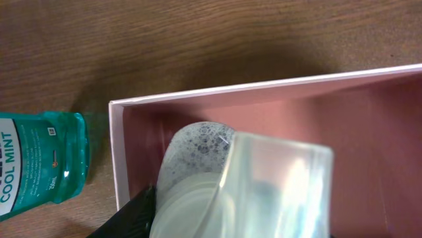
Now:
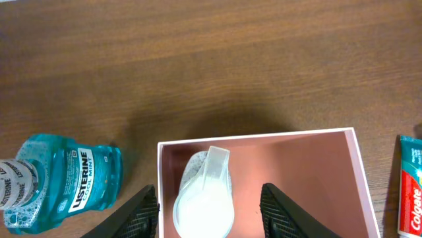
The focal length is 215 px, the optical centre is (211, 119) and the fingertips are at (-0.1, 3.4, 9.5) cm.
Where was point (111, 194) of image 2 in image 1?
[73, 180]
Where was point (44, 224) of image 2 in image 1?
out of view
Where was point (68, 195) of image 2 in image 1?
out of view
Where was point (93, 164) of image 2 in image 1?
[18, 142]
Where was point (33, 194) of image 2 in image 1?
out of view
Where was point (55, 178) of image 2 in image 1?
out of view
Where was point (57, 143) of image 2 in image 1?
out of view
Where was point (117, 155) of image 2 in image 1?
[78, 124]
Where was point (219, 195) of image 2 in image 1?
out of view
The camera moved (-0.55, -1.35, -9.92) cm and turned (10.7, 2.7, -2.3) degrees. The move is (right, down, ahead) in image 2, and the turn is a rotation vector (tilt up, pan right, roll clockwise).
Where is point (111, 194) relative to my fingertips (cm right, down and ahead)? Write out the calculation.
Same point in image 1: (73, 180)
Lens distortion: small
With the camera's turn undone = (73, 180) rotated by (-10.7, -2.7, 2.3) degrees = (44, 223)
Disparity in x = 44 − 111 = -67 px
Pixels from centre = 44 − 211 = -167 px
Depth = (focal length × move right − pixels from centre × move ahead) ÷ disparity = (215 × (-0.55) − (-167) × (-9.92)) ÷ (-67) = (-118.25 − 1656.64) ÷ (-67) = -1774.89 ÷ (-67) = 26.5 cm
Right of the camera ≈ -12.6 cm
Down from the camera ≈ 9.4 cm
Offset = (right, down, depth) − fingertips = (-12.6, 9.4, 26.5) − (-0.1, 3.4, 9.5) = (-12.5, 6.0, 17.0) cm
Is that point where the fingertips would close? no
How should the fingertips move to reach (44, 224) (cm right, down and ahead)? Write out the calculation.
Same point in image 1: out of view, so can't triangulate
Depth ≈ 16.5 cm
Right of the camera ≈ -13.0 cm
Down from the camera ≈ 8.2 cm
Offset = (right, down, depth) − fingertips = (-13.0, 8.2, 16.5) − (-0.1, 3.4, 9.5) = (-12.9, 4.8, 7.0) cm
Is that point where the fingertips would close? no
